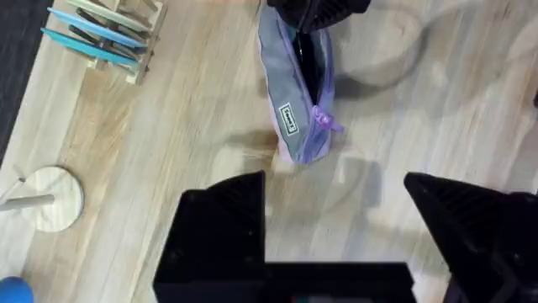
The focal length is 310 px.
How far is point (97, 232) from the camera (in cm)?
47.3
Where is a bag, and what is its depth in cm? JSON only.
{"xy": [293, 93], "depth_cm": 36.7}
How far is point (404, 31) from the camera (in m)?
0.438
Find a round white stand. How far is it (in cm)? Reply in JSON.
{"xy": [46, 198], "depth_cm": 45.7}
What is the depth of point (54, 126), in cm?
48.1
